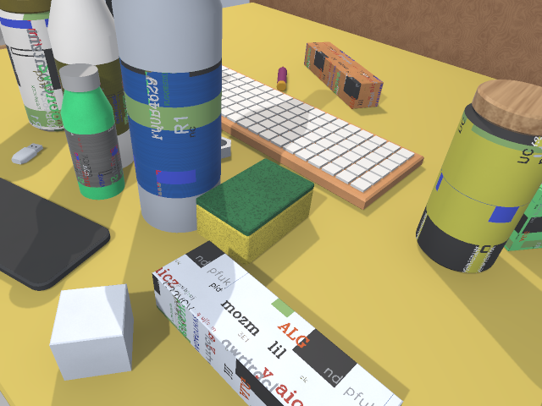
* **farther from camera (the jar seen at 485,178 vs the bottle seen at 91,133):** The bottle
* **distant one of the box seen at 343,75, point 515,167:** The box seen at 343,75
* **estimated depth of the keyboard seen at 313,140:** 50cm
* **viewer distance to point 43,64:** 45cm
